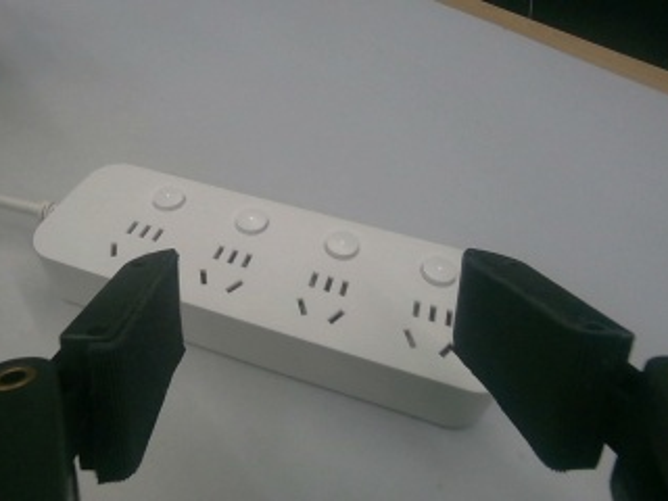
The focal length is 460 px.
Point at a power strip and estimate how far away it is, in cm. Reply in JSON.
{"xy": [320, 295], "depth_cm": 18.1}
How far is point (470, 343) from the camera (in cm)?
9.8
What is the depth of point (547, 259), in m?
0.245
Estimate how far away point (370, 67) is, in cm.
38.5
